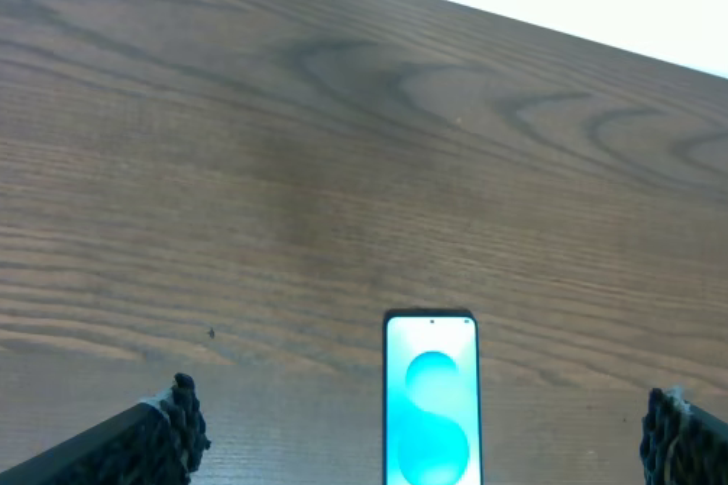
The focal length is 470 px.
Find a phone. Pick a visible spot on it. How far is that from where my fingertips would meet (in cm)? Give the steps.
Where the fingertips would meet: pixel (423, 421), depth ~ 9.5 cm
Phone: pixel (432, 420), depth ~ 35.1 cm
Ahead = object depth - fingertip depth = 35.1 - 9.5 = 25.6 cm
Right of the fingertips ~ 0.4 cm
Down from the fingertips ~ 9.0 cm
Total distance = sqrt(ahead**2 + right**2 + down**2) = sqrt(25.6**2 + 0.4**2 + 9.0**2) = 27.1 cm
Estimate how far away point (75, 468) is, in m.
0.065
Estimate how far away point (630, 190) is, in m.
0.460
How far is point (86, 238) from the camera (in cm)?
32.2
